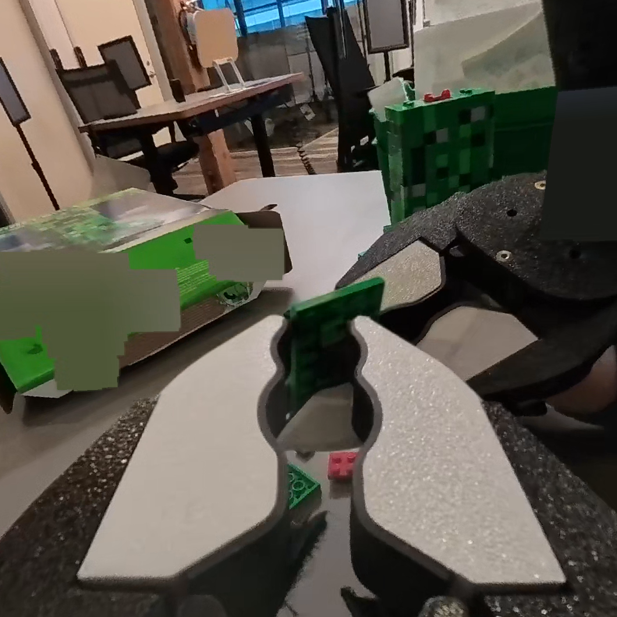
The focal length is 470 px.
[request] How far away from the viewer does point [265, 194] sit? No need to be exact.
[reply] 79 cm
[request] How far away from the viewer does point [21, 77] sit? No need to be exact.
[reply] 384 cm
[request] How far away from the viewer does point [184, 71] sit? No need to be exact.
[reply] 353 cm
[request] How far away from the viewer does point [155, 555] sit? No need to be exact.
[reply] 6 cm
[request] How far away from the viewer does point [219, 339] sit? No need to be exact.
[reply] 39 cm
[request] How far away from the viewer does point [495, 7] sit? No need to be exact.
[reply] 49 cm
